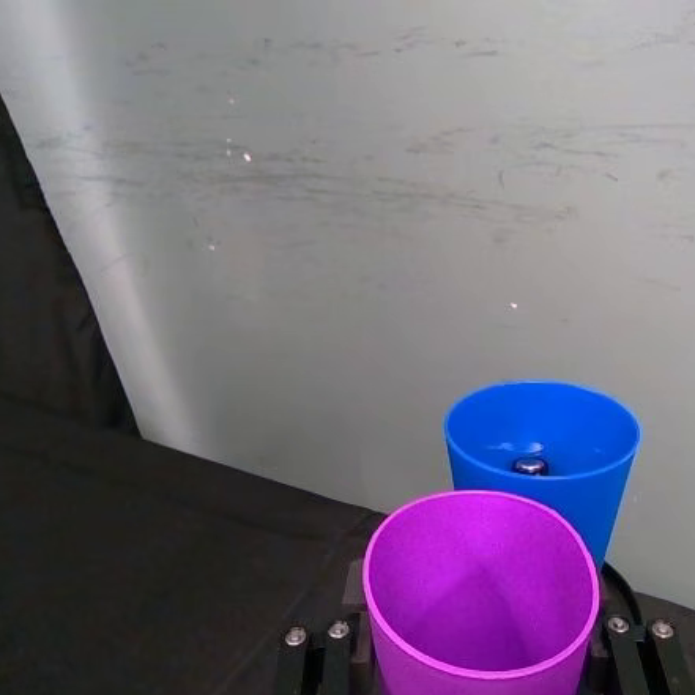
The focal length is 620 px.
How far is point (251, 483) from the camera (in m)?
0.469
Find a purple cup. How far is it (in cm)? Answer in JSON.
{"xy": [479, 582], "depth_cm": 15.4}
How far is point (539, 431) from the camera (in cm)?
23.2
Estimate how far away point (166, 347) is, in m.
0.946
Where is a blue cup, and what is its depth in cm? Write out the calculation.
Pixel: (566, 429)
Opposite edges: (457, 403), (623, 490)
Apparent span = √((623 − 457)² + (490 − 403)²) = 187 px
Real span ≈ 6.2 cm
Distance = focal length × real span ÷ apparent span = 620 × 6.2 ÷ 187 = 20.6 cm
